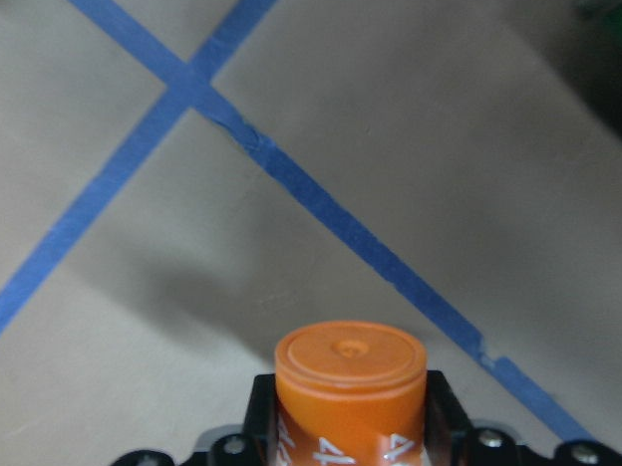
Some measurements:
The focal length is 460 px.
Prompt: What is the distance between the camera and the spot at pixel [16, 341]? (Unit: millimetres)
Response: 182 millimetres.

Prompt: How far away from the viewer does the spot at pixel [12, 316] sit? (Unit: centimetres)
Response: 18.0 centimetres.

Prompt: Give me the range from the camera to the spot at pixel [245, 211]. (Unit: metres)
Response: 0.176 metres.

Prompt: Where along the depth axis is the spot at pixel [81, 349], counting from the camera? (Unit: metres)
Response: 0.184 metres.

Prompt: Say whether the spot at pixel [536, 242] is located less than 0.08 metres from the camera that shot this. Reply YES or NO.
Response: NO.

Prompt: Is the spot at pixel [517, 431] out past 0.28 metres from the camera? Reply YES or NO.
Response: NO.

